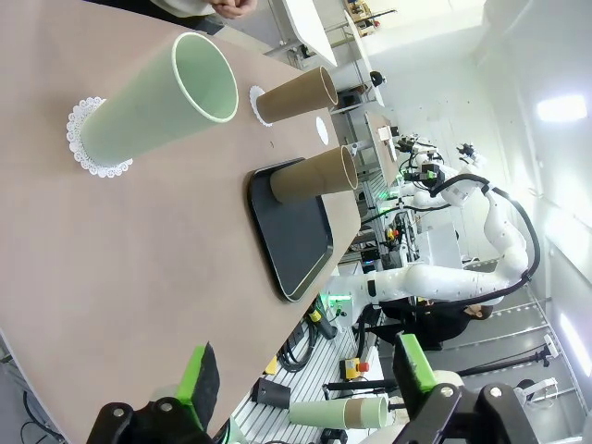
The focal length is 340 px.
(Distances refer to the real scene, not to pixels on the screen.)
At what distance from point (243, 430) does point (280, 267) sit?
0.370 metres

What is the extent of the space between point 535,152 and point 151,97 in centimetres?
402.3

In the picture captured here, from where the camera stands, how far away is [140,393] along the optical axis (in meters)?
0.299

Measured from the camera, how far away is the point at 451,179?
1123 millimetres

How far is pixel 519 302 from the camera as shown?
3464 mm

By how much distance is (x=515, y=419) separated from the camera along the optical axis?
65 millimetres

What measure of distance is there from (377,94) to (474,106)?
2.394 meters

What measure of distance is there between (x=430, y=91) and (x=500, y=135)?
136.4 cm

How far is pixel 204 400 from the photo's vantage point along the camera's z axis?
0.349 ft

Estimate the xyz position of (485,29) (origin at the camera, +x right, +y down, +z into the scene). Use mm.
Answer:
(2288, -2373, 3111)

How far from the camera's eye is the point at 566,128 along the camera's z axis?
2126 mm

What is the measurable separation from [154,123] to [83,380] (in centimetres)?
24.4

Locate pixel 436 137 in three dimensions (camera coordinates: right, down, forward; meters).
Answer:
(2.318, -1.452, 5.119)

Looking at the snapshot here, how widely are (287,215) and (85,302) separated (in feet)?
1.552

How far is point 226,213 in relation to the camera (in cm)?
51.5

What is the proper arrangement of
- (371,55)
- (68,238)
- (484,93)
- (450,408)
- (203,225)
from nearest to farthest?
(450,408), (68,238), (203,225), (371,55), (484,93)

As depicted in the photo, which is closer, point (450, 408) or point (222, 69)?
point (450, 408)

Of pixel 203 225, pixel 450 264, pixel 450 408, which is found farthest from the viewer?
pixel 450 264

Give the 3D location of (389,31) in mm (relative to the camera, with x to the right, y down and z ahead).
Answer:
(1123, -2321, 3470)

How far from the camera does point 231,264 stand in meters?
0.499

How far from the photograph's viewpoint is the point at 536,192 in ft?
10.663

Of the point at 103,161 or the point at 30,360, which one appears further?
the point at 103,161

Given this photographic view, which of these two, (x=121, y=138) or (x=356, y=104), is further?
(x=356, y=104)
